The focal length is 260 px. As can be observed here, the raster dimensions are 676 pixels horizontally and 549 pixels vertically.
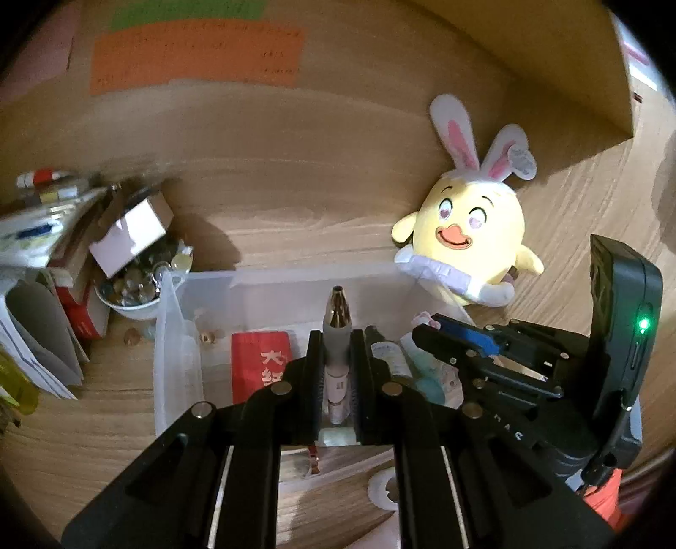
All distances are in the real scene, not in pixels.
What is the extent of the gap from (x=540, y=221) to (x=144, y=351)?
19.82 inches

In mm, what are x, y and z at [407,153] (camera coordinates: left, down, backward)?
(-92, -157, -305)

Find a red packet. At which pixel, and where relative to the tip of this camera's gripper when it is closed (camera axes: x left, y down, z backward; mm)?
[260, 363], offset (65, 42, -74)

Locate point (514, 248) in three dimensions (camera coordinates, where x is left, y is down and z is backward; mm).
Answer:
(-220, -31, -267)

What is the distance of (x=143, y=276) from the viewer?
0.177m

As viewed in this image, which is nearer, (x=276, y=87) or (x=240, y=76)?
(x=240, y=76)

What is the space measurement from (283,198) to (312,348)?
220 millimetres

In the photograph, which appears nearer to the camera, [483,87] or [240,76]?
[240,76]

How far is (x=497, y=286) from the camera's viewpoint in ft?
0.880

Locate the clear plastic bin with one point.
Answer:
[169,338]

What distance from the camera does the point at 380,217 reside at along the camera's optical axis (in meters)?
0.365

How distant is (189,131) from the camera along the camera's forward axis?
0.187m

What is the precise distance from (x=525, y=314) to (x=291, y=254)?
14.17 inches

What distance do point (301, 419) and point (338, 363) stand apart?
1.71 inches

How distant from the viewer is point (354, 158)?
0.934 ft

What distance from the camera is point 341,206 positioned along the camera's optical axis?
1.066ft

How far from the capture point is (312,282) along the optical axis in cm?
22.6

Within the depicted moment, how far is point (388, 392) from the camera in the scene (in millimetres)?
75

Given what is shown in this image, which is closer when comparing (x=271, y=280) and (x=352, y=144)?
(x=271, y=280)
